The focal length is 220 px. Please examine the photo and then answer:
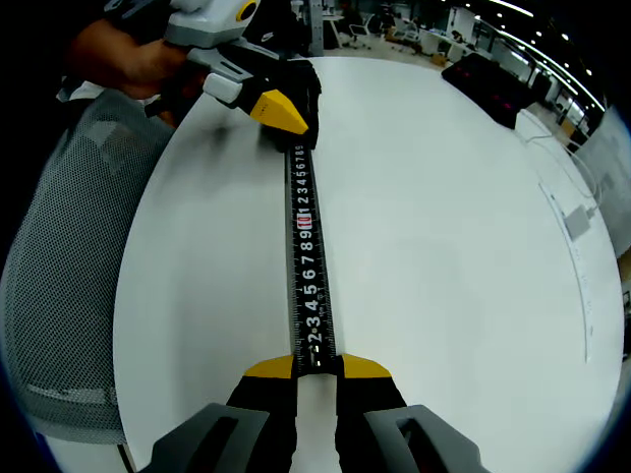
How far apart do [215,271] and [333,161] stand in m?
0.15

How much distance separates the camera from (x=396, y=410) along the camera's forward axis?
48 mm

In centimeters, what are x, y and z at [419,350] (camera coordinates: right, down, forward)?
(7.2, 7.7, 12.0)

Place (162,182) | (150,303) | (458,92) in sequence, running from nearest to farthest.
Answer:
(150,303) → (162,182) → (458,92)

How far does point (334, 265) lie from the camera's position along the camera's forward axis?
0.15 meters

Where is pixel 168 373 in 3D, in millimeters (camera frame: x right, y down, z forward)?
(-118, 107, 115)

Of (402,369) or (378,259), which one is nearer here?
(402,369)

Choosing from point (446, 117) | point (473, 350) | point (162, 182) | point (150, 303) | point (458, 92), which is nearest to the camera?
point (473, 350)

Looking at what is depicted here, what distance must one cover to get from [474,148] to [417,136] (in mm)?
89

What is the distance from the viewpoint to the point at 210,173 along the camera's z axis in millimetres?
208

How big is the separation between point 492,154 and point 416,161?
5.65 inches

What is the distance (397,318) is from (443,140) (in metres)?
0.22

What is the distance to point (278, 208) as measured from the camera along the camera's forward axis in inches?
7.05

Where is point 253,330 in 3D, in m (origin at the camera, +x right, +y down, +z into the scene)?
(-0.042, 0.064, 0.134)

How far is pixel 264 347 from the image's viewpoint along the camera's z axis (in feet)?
0.42

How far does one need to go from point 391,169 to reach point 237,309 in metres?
0.18

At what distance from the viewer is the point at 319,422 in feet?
0.33

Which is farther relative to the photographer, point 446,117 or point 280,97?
point 446,117

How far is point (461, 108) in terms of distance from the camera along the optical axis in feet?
0.85

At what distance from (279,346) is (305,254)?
0.210 ft

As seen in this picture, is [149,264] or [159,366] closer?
[159,366]

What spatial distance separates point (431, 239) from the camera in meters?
0.16

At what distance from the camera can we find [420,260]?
150mm
